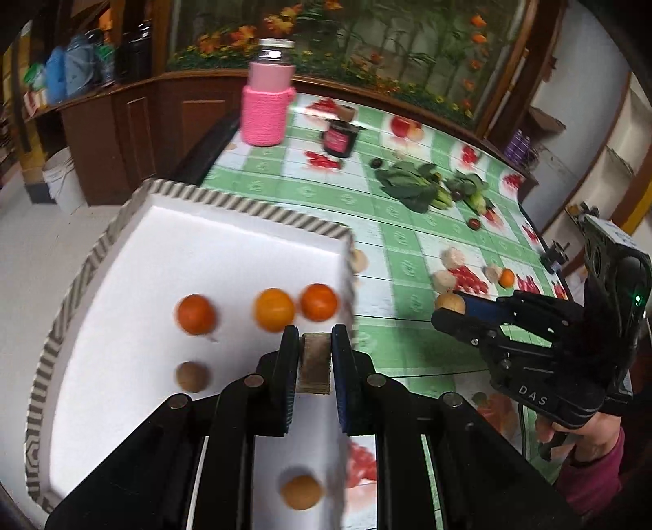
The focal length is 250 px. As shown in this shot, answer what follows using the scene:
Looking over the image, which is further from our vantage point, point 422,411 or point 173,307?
point 173,307

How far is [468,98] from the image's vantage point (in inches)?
39.34

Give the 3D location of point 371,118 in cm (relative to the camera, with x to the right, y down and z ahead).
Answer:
(13.0, -33.5, 48.1)

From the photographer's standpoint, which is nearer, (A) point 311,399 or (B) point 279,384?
(B) point 279,384

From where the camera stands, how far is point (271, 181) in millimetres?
327

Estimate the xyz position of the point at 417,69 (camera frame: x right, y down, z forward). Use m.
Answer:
(0.546, -1.045, 0.939)

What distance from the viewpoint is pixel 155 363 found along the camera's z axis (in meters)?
0.151

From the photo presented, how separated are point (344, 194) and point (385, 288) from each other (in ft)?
0.506

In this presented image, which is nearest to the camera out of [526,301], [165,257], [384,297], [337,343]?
[337,343]

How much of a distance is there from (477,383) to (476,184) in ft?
1.372

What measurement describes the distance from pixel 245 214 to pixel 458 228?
1.111 feet

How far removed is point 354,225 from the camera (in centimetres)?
30.6

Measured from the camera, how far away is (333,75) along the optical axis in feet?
3.127

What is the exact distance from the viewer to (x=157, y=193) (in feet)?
0.721

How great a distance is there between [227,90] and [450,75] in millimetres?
1189

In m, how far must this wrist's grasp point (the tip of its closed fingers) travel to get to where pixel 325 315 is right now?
0.070

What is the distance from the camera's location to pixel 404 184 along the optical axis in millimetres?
372

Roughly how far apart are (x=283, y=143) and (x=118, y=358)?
40.6cm

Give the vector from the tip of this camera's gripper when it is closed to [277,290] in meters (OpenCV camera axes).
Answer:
(-0.027, -0.017, 0.060)

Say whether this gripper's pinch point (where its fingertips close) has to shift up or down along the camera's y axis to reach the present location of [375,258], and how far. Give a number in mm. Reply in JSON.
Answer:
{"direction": "up", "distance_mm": 45}

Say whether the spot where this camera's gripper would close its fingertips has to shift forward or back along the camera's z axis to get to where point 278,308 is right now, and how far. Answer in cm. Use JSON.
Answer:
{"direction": "forward", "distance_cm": 5.0}

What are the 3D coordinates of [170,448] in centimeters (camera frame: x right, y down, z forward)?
(-3.8, 4.8, 4.5)

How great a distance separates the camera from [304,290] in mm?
206

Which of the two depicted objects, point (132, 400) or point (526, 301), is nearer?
point (132, 400)

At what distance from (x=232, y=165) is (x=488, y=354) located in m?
0.371

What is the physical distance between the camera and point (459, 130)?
1065 millimetres

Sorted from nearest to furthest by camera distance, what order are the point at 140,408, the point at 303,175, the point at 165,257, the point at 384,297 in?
1. the point at 140,408
2. the point at 165,257
3. the point at 384,297
4. the point at 303,175
